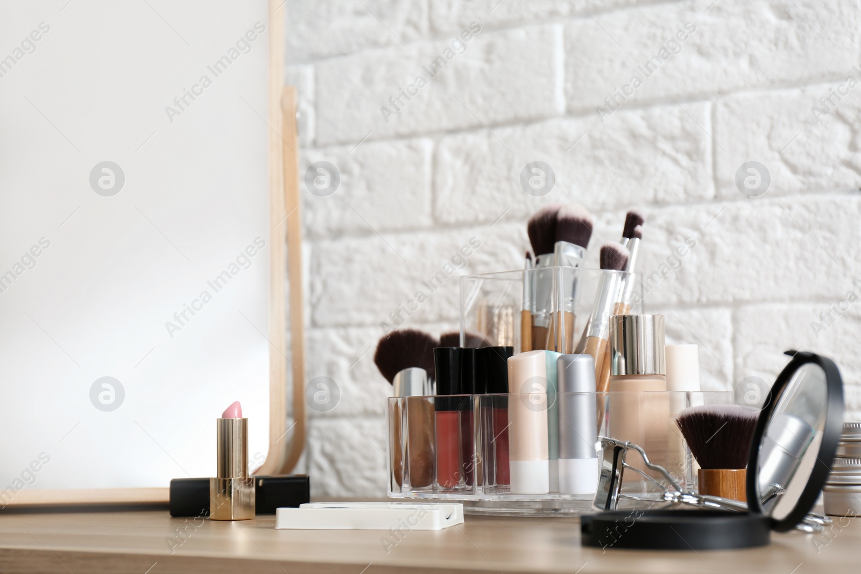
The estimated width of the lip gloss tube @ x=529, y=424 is 2.3 cm.
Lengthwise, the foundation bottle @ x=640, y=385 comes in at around 10.0 cm.
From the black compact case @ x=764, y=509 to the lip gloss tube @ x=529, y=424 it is 15.8 cm.
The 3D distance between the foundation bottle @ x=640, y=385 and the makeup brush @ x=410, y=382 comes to 16.7 cm.
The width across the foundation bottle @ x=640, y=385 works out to 3.6 cm.
